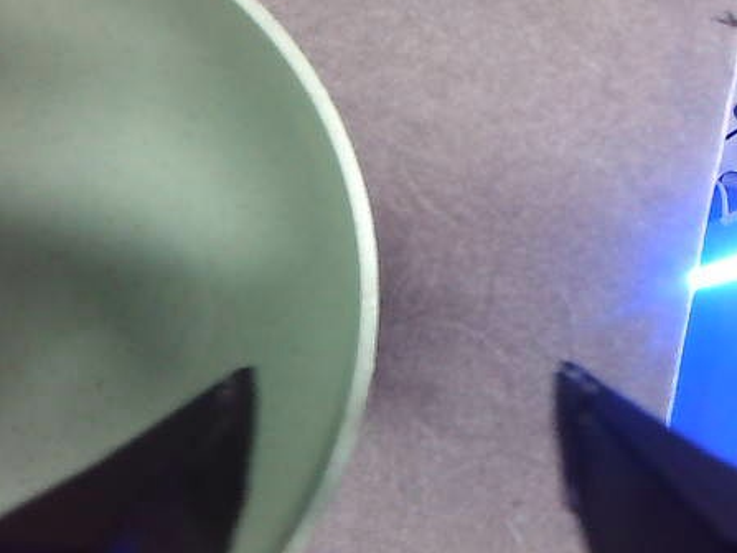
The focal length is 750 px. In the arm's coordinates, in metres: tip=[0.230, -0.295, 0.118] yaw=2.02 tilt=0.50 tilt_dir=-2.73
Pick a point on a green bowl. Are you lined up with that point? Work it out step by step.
Green bowl: pixel (83, 220)
Spot straight below the gripper: (402, 369)
Offset right in the image ≈ -0.093 m
Offset up in the image ≈ 0.045 m
Image right, in the arm's axes = (cos(yaw), sin(yaw)) = (cos(2.02), sin(2.02)) = (-0.434, 0.901)
Image up, in the arm's axes = (-sin(yaw), cos(yaw)) = (-0.901, -0.434)
Move = offset right * image right + offset up * image up = -0.093 * (-0.434, 0.901) + 0.045 * (-0.901, -0.434) = (0.000, -0.103) m
Goal = tip + move = (0.230, -0.295) + (0.000, -0.103) = (0.230, -0.398) m
Length of the move = sqrt(0.000^2 + (-0.103)^2) = 0.103 m
Lined up (within 0.02 m)? 0.103 >= 0.02, so no
